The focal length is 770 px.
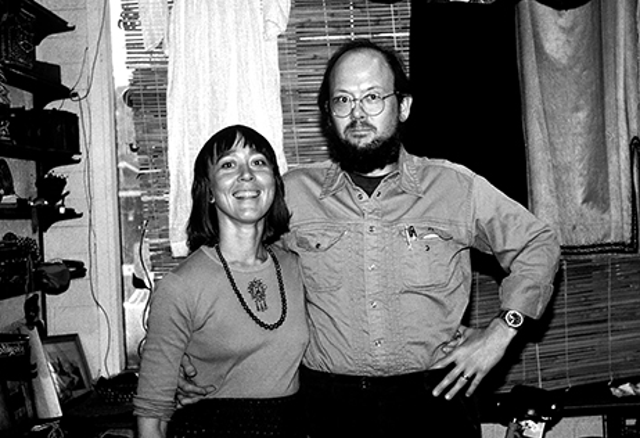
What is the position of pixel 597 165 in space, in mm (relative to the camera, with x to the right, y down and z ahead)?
(1092, -210, 2994)

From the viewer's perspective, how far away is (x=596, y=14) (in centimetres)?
300

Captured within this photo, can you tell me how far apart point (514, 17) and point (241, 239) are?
5.07ft

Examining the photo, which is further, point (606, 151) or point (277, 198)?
point (606, 151)

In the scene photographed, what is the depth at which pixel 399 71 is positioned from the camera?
82.8 inches

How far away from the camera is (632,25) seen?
3.00 m

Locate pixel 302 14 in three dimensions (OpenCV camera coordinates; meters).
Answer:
(-0.07, -0.87, 3.29)

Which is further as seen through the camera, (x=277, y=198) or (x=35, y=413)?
(x=35, y=413)

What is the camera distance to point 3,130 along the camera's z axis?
266 centimetres

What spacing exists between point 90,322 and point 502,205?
2.10 metres

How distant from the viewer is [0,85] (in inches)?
95.8

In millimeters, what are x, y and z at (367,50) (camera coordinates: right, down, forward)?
(129, -455, 2074)

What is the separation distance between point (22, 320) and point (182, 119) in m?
1.03

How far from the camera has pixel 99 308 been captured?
11.4ft

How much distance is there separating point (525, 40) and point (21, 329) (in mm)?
2237

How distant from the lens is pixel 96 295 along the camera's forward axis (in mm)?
3466

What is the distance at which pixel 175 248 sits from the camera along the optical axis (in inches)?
124

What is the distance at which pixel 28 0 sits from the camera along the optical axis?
2.77 metres

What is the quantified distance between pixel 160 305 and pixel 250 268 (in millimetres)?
257

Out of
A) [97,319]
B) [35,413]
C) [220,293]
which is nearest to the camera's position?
[220,293]

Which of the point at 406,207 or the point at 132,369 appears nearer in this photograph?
the point at 406,207

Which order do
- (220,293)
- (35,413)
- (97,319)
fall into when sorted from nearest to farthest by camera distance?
1. (220,293)
2. (35,413)
3. (97,319)

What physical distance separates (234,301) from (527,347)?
5.96ft
